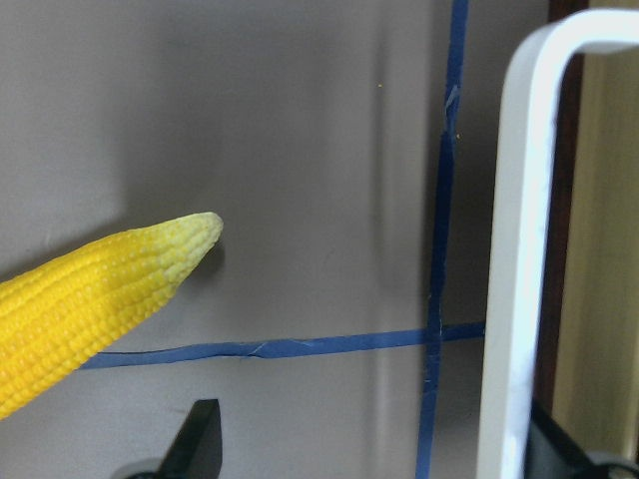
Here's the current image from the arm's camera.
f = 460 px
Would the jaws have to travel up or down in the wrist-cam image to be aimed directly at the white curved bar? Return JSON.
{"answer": "up"}

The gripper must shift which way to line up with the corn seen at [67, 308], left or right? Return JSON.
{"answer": "left"}

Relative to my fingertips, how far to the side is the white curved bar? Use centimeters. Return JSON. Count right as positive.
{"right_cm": 5.5}

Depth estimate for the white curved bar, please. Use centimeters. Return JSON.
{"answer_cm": 11.4}

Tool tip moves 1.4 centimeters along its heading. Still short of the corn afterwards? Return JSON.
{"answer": true}

